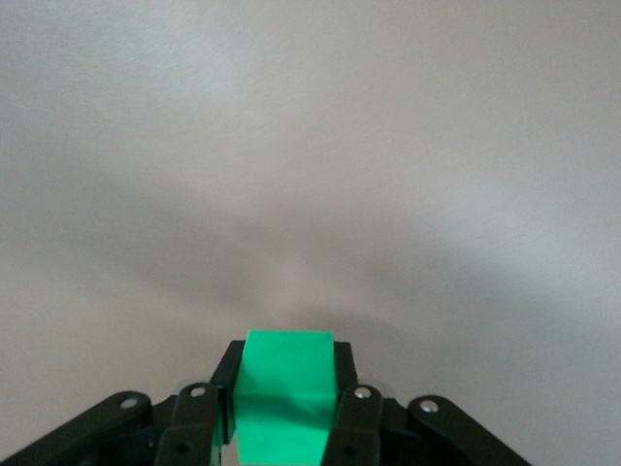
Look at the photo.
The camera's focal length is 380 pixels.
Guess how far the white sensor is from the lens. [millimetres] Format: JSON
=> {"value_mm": null}
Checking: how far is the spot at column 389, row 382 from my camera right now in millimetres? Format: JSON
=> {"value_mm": 238}
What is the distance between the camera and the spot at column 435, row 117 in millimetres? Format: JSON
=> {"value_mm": 216}
